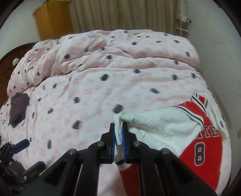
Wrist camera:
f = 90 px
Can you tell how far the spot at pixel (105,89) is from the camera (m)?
Approximately 0.338 m.
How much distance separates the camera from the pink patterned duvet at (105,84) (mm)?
That's 349 mm.
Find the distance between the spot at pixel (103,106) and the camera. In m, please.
Looks like 0.295 m.
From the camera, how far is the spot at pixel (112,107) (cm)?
The depth is 29.3 cm.
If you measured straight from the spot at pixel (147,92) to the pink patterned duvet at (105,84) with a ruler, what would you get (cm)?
Straight line: 15.9 cm.
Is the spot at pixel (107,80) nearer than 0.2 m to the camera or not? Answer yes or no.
no
